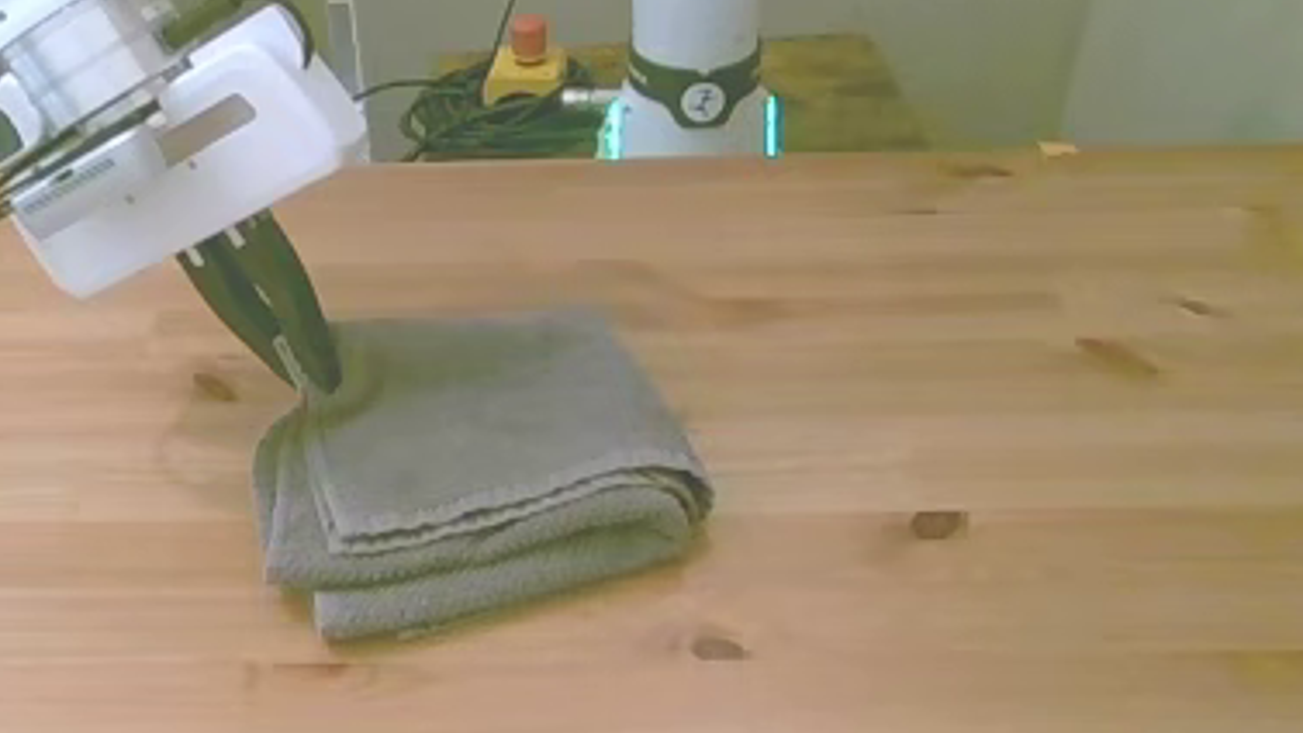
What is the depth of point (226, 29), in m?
0.63
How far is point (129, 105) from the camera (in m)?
0.64
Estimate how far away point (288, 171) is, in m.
0.64
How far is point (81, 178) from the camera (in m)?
0.68
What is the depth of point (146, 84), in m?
0.64
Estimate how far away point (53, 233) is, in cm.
70.2
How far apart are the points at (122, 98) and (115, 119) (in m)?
0.01
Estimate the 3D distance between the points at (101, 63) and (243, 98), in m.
0.07
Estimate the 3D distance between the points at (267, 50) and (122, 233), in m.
0.14
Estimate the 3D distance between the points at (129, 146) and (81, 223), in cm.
5.7
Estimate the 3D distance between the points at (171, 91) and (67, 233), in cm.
11.4
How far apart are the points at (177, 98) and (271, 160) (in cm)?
5.3
